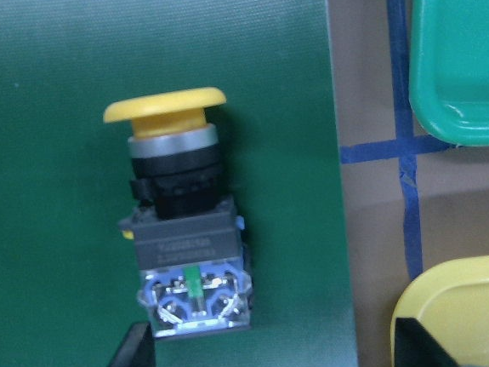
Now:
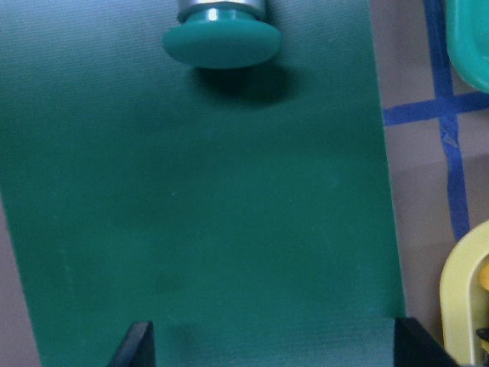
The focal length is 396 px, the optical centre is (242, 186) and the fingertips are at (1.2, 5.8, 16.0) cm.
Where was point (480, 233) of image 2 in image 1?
[433, 274]
